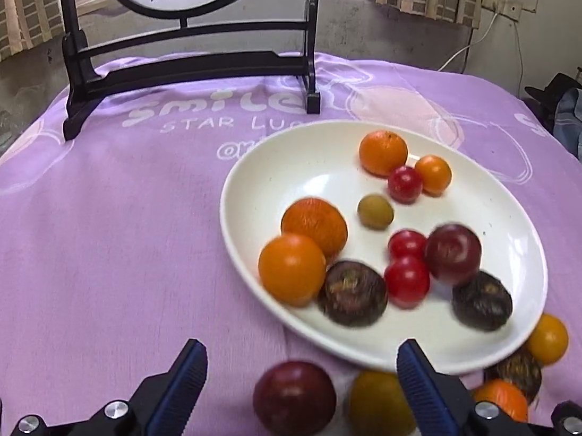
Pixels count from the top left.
Input: If only the right half of the picture were kept, would the dark red plum be cropped out?
Output: No
Input: In photo terms, if a rope tied to the dark red plum is pulled leftwards, does the dark red plum move toward the centre or away from the centre?
Output: Toward the centre
